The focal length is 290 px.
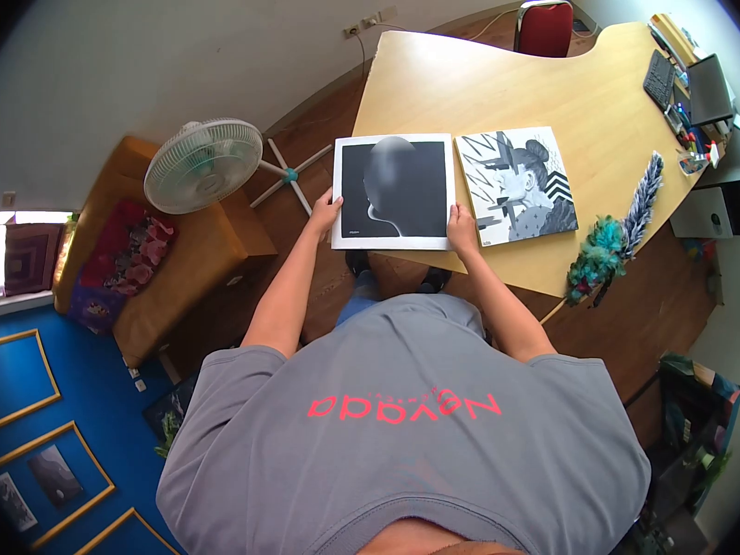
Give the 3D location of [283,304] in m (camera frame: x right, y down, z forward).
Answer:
(-0.140, 0.044, 0.444)

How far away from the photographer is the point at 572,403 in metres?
0.208

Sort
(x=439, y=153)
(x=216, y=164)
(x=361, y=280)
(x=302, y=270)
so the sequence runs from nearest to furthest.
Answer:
1. (x=302, y=270)
2. (x=439, y=153)
3. (x=216, y=164)
4. (x=361, y=280)

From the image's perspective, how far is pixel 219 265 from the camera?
117.6 centimetres

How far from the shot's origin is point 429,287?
1381 millimetres

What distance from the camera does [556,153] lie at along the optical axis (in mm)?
602

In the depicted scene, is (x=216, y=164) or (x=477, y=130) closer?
(x=477, y=130)

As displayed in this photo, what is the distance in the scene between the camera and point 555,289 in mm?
655

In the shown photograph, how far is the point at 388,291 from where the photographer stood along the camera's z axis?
136.5 centimetres

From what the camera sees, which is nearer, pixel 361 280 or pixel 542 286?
pixel 542 286

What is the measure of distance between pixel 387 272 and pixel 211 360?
112.5 centimetres

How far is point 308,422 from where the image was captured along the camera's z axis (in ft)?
0.722

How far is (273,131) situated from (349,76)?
0.548 meters

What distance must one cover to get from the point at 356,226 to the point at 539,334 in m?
0.467

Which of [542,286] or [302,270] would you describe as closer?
[302,270]

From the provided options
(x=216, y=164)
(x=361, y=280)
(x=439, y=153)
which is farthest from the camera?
(x=361, y=280)

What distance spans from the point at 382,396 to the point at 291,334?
20.4cm

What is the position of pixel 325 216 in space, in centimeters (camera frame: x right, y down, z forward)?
(-9.5, -13.2, 60.1)

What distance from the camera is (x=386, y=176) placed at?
662 mm

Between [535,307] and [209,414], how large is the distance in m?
1.644

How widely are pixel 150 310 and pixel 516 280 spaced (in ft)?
5.484

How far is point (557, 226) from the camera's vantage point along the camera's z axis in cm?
62.8

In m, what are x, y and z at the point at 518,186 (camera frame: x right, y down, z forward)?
(0.383, -0.236, 0.638)
